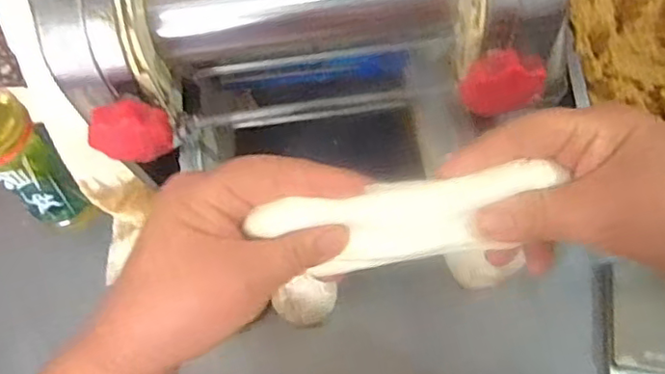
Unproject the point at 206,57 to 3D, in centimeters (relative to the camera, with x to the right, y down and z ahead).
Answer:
(-8.3, -8.6, 39.5)

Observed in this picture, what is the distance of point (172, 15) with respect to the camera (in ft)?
1.17

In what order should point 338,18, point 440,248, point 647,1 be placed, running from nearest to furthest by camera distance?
point 440,248 → point 338,18 → point 647,1

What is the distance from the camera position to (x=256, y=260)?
0.842ft

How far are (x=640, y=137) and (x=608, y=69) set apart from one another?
11.99 inches

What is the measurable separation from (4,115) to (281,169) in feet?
1.29

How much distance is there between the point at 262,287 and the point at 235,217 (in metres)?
0.03

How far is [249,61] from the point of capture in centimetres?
40.6

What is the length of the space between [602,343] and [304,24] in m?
0.41

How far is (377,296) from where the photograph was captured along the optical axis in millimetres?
618

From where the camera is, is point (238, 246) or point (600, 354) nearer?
point (238, 246)

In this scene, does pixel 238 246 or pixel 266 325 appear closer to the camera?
pixel 238 246

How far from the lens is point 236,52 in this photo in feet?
1.30

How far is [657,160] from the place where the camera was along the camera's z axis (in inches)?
9.80

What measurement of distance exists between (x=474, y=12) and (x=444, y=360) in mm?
385

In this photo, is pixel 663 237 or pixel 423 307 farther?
pixel 423 307

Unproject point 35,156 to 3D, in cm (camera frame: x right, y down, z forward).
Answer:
(-28.6, -2.9, 57.3)

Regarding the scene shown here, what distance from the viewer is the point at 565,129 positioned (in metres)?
0.26

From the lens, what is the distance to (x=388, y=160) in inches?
27.33

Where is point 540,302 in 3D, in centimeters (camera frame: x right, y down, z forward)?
(20.3, 11.2, 58.2)

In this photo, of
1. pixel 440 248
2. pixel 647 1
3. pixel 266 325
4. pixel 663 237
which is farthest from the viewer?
pixel 266 325

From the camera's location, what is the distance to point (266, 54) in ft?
1.32

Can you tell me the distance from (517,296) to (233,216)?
408 mm
